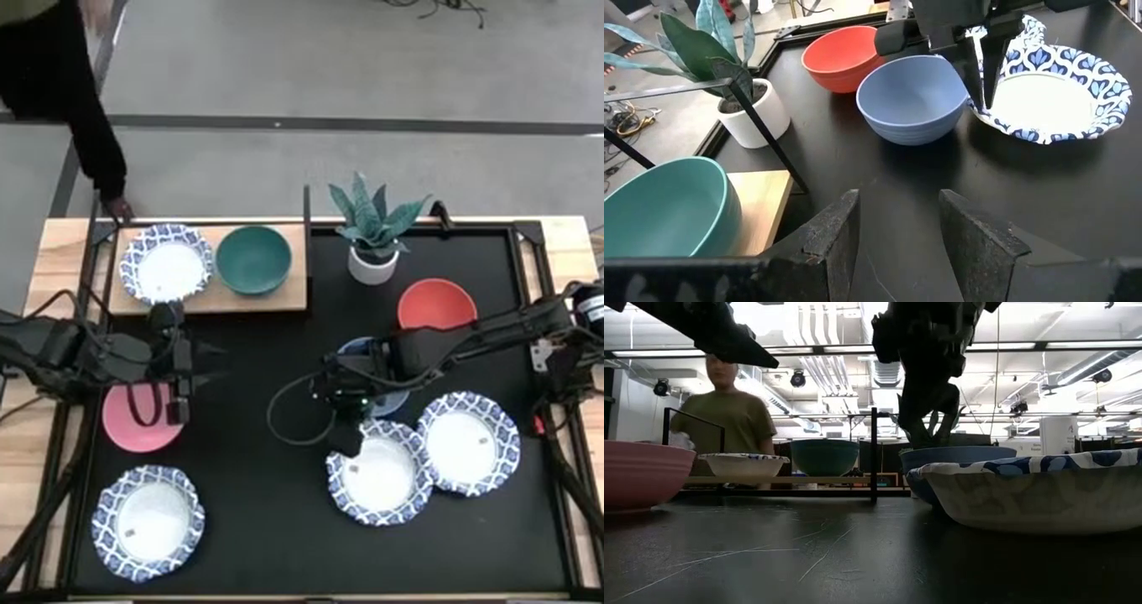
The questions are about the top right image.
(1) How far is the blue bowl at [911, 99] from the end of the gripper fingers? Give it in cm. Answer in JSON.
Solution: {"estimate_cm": 32.9}
